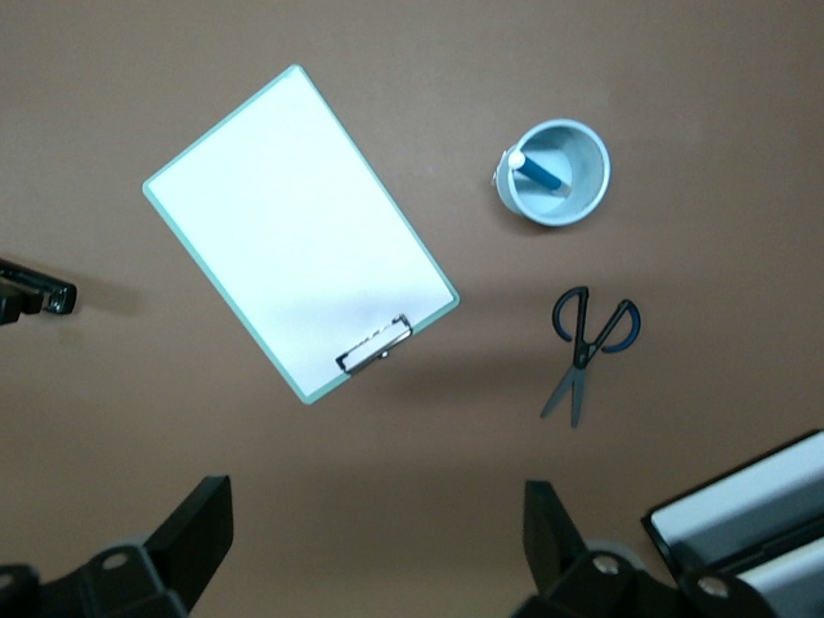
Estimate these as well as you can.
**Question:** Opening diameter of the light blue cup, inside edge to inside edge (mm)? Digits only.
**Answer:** 83

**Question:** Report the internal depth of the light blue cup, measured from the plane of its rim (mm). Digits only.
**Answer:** 91

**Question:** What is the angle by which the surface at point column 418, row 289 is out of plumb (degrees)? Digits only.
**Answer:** 89

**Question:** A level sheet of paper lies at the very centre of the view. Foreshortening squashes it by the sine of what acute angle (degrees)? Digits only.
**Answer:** 79

